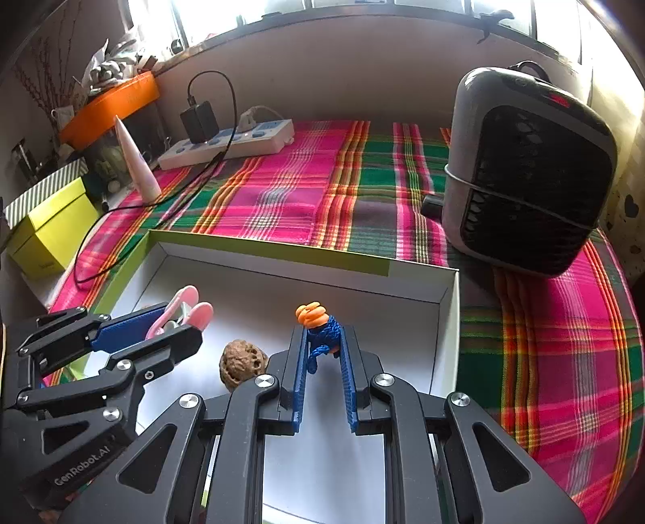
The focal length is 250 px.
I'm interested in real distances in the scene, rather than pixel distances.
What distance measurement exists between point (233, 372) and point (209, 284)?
0.090 metres

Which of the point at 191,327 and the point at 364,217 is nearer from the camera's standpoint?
the point at 191,327

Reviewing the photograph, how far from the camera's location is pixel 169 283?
18.5 cm

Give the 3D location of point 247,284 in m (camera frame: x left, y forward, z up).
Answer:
(0.052, 0.172, -0.010)

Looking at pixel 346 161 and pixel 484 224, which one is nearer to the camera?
pixel 484 224

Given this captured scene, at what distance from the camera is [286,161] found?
0.287m

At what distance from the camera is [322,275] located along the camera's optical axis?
0.505 feet

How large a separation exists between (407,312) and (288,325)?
0.239ft

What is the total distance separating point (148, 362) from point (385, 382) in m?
0.102

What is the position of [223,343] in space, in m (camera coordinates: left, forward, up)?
(0.063, 0.147, -0.047)

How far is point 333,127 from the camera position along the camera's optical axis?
1.114 feet

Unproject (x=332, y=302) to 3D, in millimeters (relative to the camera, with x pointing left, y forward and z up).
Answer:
(-8, 154, -20)

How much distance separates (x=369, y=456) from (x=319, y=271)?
11.0cm

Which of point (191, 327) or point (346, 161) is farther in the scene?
point (346, 161)

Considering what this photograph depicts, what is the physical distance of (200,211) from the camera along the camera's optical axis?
0.804 feet

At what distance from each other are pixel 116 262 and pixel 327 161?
0.284 metres

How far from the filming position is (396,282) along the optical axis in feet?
0.450

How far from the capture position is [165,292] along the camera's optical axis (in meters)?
0.180

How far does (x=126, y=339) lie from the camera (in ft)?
0.344

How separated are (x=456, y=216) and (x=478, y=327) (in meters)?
0.072

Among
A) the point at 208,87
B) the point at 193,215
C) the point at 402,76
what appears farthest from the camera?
the point at 208,87

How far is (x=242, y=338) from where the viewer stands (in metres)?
0.147

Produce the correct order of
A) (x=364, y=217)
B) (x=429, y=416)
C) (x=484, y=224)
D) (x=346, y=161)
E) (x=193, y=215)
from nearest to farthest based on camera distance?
(x=429, y=416) → (x=484, y=224) → (x=364, y=217) → (x=193, y=215) → (x=346, y=161)
